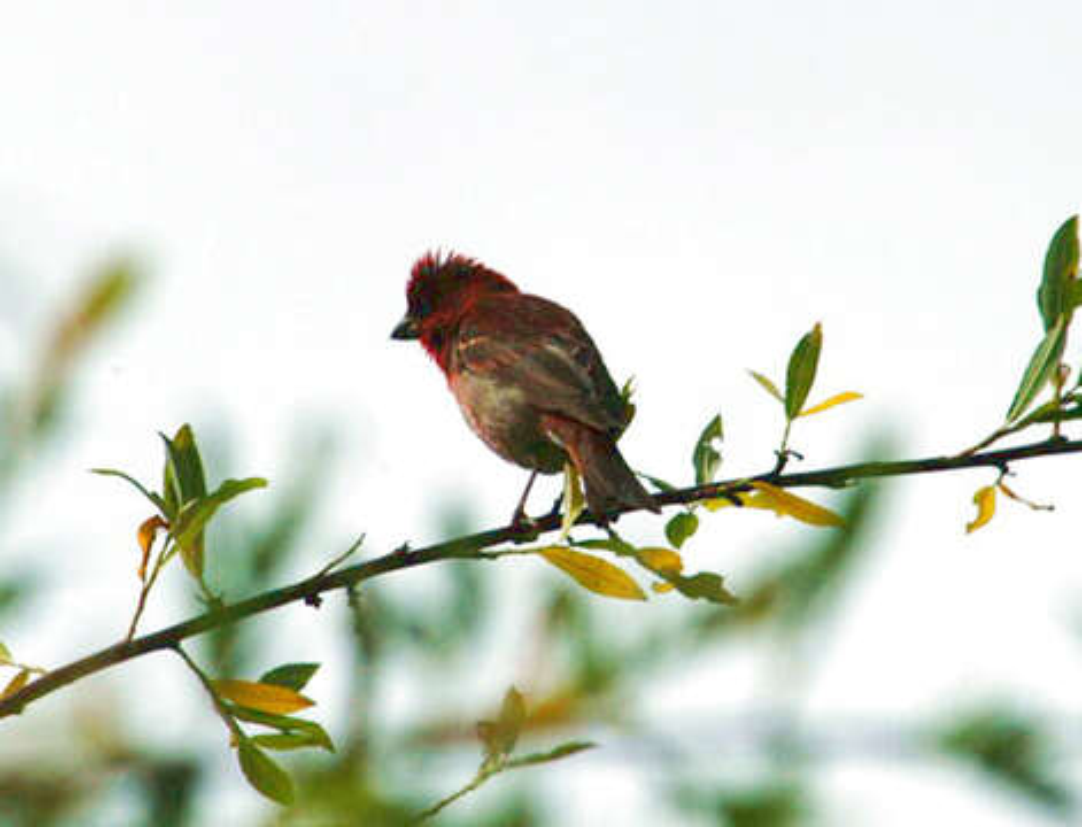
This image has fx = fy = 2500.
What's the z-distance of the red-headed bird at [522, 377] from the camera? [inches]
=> roughly 35.2 in
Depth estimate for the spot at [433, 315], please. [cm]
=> roughly 103.9 cm
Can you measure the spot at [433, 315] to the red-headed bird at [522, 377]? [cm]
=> roughly 15.2 cm
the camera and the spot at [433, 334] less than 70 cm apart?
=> no
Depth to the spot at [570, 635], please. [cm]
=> roughly 40.6 cm
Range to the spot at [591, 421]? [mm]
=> roughly 827 mm
